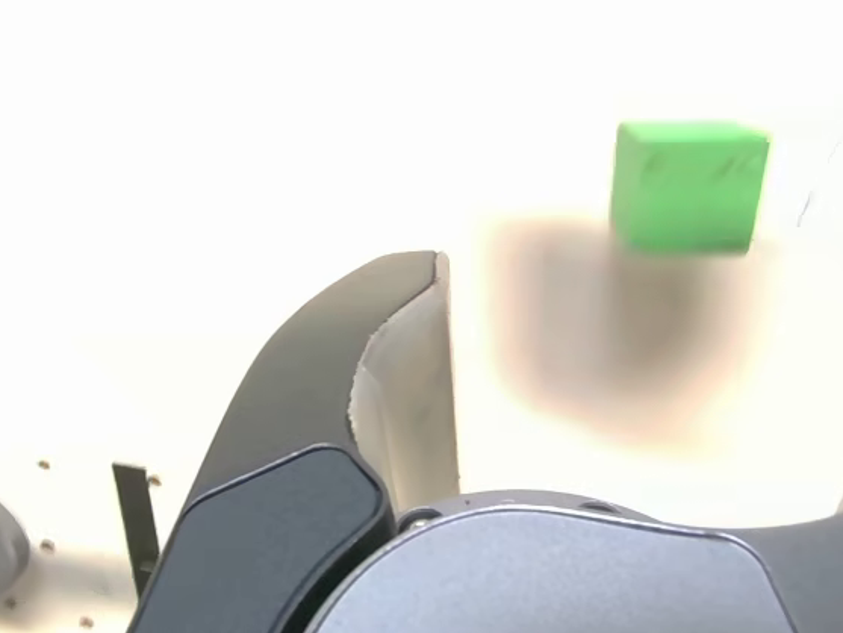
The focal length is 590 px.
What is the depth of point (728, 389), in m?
0.265
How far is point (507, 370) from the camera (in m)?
0.271
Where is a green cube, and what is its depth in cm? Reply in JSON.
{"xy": [686, 187], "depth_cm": 18.8}
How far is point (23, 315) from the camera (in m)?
0.285
